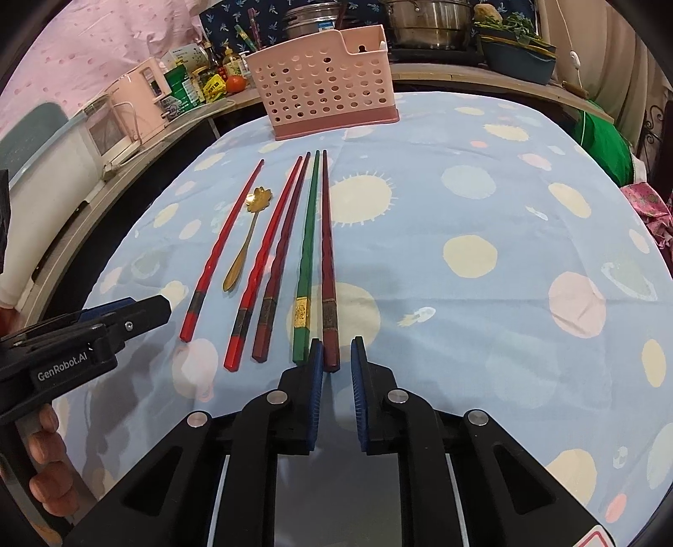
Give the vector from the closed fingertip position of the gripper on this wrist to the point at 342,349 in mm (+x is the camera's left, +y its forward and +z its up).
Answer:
(-1, 2, 2)

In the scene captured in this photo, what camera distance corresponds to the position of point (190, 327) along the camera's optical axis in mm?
160

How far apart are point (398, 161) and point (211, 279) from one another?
19.4 cm

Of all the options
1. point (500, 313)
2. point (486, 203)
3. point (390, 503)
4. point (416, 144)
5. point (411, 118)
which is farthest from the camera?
point (411, 118)

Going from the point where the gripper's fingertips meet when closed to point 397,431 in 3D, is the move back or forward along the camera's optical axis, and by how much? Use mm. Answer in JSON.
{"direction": "back", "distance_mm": 63}

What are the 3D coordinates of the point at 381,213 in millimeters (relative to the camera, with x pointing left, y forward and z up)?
(-32, 184, 50)

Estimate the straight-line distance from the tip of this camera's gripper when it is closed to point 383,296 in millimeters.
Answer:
40

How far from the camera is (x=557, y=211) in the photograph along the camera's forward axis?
147mm

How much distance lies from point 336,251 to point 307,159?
150 millimetres

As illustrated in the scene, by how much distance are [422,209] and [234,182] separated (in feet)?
0.725

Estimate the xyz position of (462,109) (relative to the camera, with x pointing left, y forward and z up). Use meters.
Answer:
(-0.189, 0.299, 0.263)

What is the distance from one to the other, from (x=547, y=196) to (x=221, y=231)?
0.965 feet

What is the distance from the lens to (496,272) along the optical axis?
0.134 meters

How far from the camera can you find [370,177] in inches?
8.46

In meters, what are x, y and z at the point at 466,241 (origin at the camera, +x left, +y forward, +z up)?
(-0.082, 0.152, 0.027)

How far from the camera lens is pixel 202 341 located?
15.3 centimetres

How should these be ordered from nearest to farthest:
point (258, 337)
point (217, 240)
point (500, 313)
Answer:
point (500, 313), point (258, 337), point (217, 240)

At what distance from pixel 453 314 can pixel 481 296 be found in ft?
0.067

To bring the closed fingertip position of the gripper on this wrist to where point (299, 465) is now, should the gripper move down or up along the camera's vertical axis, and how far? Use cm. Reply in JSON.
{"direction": "down", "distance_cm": 4.9}

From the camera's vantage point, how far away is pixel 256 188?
0.763 ft

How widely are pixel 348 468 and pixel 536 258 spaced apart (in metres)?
0.161

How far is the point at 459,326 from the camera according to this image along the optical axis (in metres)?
0.122

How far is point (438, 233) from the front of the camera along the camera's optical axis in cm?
16.1

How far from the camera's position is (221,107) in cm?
51.4

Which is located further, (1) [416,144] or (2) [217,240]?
(1) [416,144]

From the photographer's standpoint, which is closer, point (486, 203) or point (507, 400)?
point (507, 400)

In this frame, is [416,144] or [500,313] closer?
[500,313]
